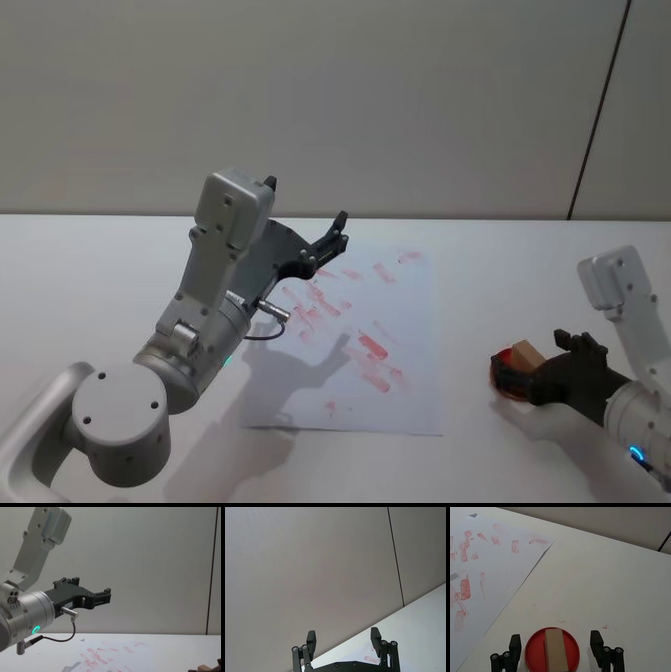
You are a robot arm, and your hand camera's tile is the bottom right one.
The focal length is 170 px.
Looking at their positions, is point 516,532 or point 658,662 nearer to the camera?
point 658,662

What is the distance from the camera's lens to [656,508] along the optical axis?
31.2cm

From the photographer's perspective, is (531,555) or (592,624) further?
(531,555)

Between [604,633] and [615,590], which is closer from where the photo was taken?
[604,633]

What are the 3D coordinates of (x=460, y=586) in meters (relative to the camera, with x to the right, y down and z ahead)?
(-0.159, -0.006, 0.259)

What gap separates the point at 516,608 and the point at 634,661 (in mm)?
176

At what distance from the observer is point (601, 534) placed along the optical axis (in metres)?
0.387

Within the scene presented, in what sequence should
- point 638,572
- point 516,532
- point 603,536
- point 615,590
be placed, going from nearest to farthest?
point 615,590, point 638,572, point 516,532, point 603,536

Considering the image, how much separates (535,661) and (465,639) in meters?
0.099

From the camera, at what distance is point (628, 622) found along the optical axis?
0.829ft

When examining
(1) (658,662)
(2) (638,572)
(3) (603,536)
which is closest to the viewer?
(1) (658,662)

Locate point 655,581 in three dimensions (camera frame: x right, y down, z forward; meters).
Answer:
(0.166, -0.013, 0.305)

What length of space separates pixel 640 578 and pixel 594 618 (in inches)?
4.90

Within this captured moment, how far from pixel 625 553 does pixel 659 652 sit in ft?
0.629

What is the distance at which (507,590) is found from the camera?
0.266 m

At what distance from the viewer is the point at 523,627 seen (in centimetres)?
23.1

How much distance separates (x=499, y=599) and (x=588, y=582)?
15.1cm

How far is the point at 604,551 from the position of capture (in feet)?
1.117

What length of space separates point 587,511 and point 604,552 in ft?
0.321

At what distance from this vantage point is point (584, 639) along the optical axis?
0.754 feet

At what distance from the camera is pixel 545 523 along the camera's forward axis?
0.384 metres

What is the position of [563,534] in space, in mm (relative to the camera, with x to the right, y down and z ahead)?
(6, -118, 364)

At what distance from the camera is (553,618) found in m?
0.245
